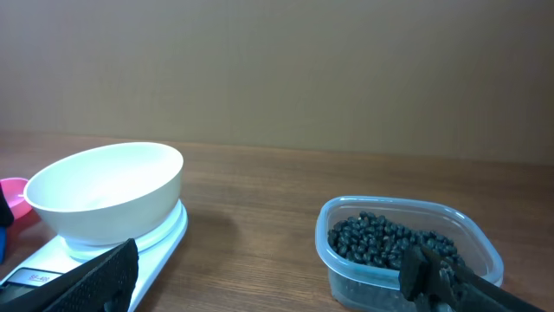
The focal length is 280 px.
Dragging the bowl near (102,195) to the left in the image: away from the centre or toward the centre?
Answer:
Away from the centre.
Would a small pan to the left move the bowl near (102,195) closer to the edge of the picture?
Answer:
No.
